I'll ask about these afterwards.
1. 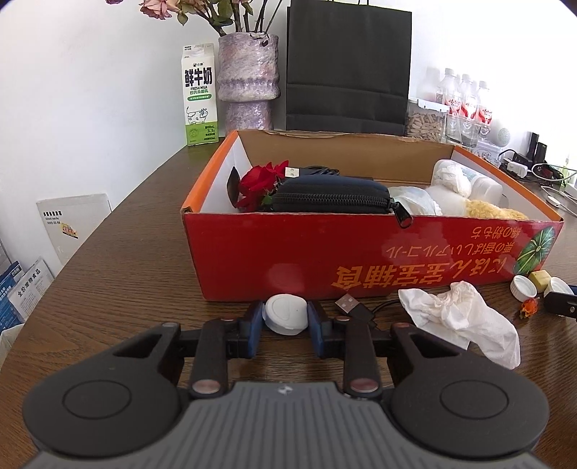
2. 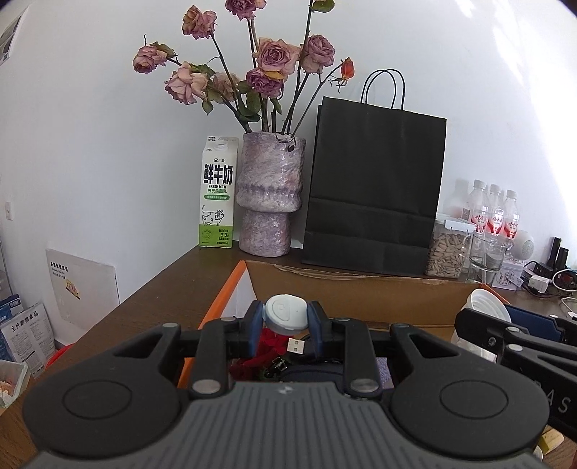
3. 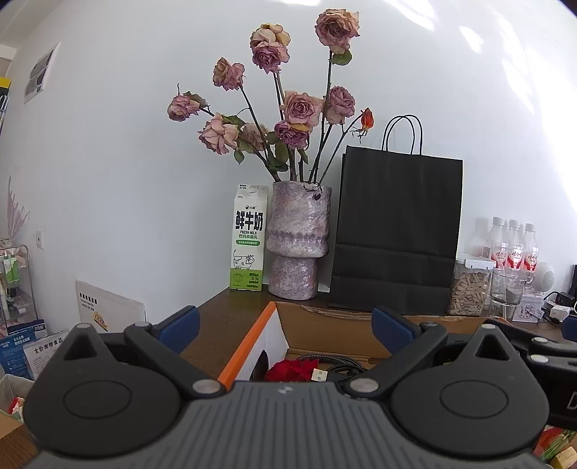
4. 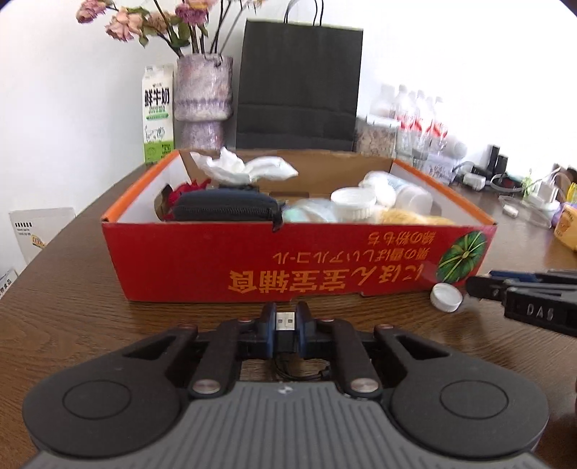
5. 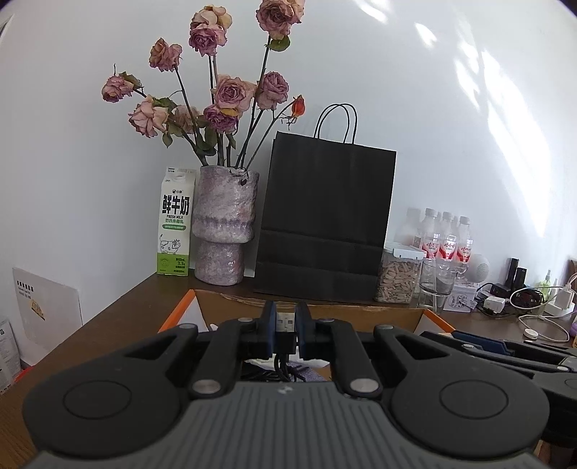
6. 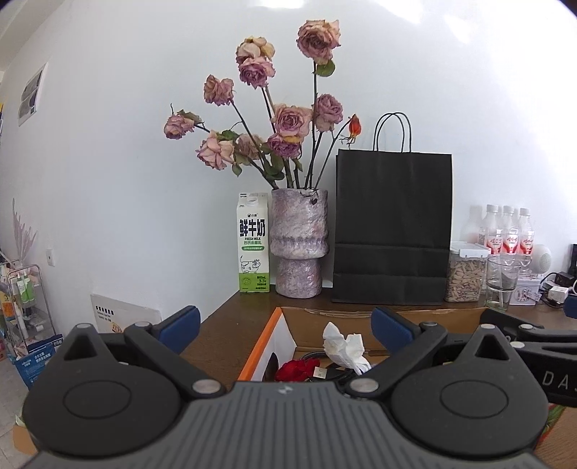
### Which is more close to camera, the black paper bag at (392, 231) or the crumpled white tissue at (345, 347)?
crumpled white tissue

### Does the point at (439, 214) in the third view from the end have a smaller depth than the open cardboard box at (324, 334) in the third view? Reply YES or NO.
YES

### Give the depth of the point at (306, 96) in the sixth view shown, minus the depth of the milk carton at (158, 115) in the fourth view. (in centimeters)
11.1

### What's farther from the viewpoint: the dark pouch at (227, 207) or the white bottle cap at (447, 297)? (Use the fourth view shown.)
white bottle cap

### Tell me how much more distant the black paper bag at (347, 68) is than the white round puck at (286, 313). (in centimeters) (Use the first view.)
29.6

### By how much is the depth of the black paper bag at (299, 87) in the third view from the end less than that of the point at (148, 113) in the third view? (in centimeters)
20.5

